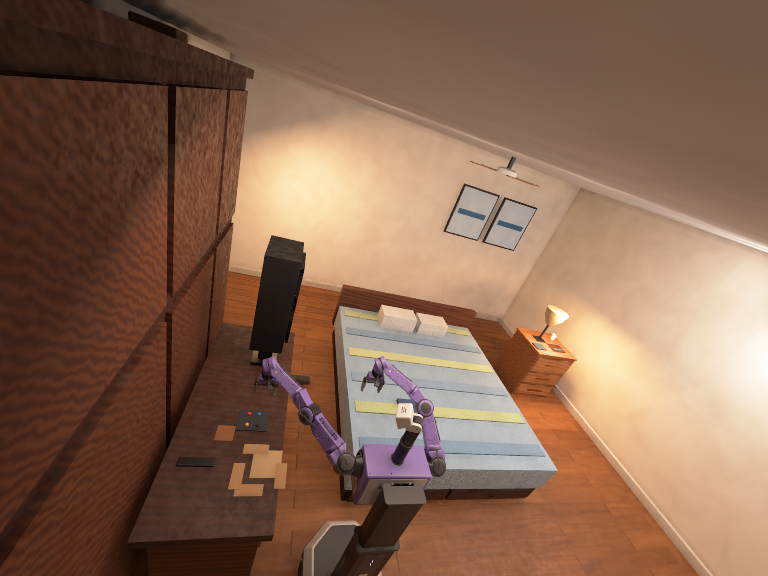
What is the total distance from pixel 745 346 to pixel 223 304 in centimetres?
494.0

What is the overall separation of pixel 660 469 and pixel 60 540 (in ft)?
15.77

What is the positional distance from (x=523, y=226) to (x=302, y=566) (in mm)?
5039

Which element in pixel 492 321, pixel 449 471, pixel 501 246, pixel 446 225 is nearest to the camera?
pixel 449 471

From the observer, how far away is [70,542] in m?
1.01

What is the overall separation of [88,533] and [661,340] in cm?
492.7

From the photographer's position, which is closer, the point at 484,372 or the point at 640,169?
the point at 640,169

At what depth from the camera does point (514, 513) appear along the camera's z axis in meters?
2.85

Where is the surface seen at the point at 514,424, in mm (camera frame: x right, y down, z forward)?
(1277, 1336, 3076)

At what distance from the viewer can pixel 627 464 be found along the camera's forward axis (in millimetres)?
3696

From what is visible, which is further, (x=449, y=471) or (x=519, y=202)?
(x=519, y=202)

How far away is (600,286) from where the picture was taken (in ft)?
14.51

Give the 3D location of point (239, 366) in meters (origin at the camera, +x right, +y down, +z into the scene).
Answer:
(-1.063, 0.577, 2.312)

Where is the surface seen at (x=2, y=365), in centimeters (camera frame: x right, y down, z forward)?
(-74.4, 15.1, 61.3)

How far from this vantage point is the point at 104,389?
103.2 cm

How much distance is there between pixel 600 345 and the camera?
13.993 feet

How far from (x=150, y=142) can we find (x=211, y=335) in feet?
6.63

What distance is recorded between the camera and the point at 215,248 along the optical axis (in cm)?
222.8

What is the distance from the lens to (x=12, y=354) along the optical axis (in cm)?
63.1

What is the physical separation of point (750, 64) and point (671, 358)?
179.44 inches

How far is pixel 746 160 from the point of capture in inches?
13.59

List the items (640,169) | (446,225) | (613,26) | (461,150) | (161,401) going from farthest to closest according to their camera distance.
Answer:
(446,225) > (461,150) > (161,401) > (640,169) > (613,26)

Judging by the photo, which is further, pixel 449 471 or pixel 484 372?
pixel 484 372
